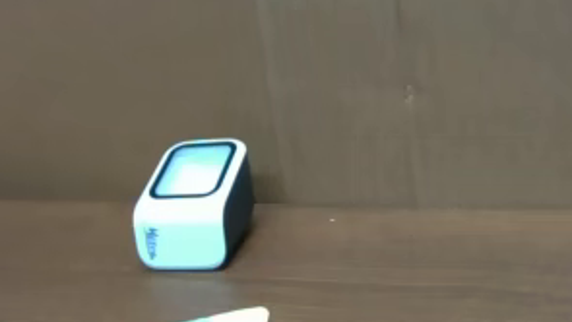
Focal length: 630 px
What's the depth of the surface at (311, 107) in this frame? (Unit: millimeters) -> 662 millimeters
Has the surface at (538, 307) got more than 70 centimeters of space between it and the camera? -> no
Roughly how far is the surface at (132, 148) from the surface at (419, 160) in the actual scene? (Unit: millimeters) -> 356 millimeters
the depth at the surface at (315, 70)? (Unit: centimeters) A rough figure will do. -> 65 centimeters
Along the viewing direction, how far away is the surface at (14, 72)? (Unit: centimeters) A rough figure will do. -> 83 centimeters
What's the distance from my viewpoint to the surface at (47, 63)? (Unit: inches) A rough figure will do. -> 31 inches
